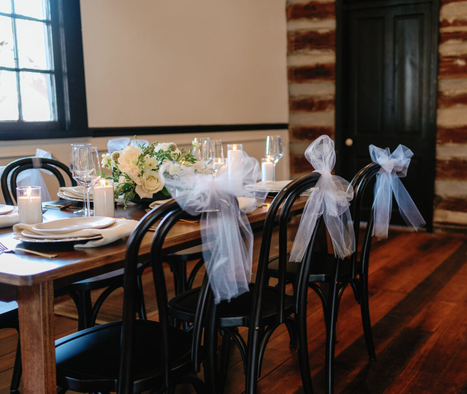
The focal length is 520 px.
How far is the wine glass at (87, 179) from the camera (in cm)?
174.9
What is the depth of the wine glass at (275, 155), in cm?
251.6
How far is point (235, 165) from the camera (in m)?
1.28
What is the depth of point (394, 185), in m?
2.03
